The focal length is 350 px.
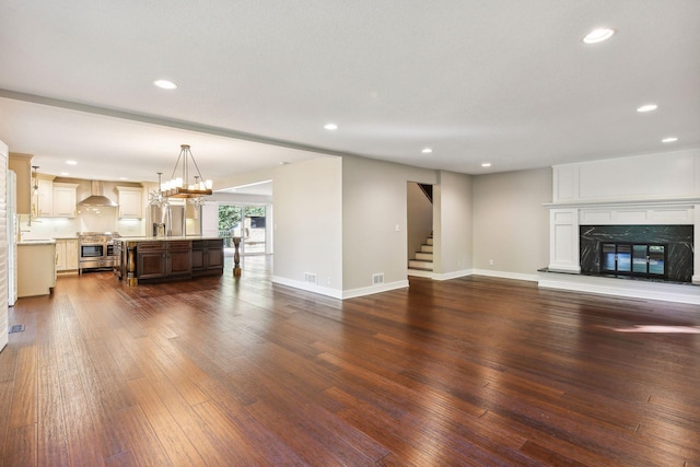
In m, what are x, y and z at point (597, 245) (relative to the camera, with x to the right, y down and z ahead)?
(4.87, 0.24, 6.80)

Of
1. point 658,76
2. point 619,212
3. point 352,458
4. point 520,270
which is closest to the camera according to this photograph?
point 352,458

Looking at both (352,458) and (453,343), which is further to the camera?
(453,343)

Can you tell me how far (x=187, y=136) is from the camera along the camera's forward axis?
4645 millimetres

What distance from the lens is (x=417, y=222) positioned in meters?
9.48

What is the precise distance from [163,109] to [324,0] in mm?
2547

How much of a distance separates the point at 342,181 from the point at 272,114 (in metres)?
2.26

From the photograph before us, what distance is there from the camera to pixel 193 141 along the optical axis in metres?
5.00

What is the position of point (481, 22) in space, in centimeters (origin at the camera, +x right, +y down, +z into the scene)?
(81, -130, 213)

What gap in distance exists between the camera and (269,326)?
4.33 m

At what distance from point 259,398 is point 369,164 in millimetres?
4705

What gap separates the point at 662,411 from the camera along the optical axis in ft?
7.75

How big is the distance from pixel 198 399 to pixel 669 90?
485 centimetres

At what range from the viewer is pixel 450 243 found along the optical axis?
26.7ft

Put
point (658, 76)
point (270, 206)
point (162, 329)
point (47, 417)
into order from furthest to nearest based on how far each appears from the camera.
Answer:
point (270, 206), point (162, 329), point (658, 76), point (47, 417)

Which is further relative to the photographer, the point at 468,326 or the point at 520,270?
the point at 520,270

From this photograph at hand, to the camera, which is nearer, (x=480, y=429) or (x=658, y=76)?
(x=480, y=429)

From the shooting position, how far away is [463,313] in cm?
498

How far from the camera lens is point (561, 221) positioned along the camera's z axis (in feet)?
23.3

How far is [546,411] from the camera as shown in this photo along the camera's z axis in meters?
2.37

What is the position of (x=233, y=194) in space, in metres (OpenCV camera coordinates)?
(-4.19, -1.42, 12.43)

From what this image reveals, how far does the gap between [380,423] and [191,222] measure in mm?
10615

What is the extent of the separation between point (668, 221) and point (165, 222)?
39.4ft
